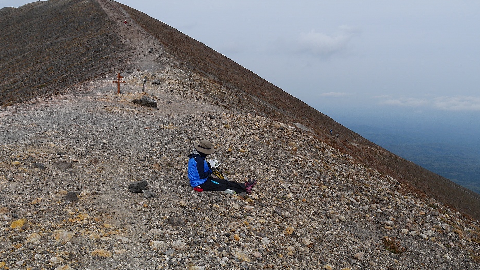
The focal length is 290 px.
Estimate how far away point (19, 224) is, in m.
5.926
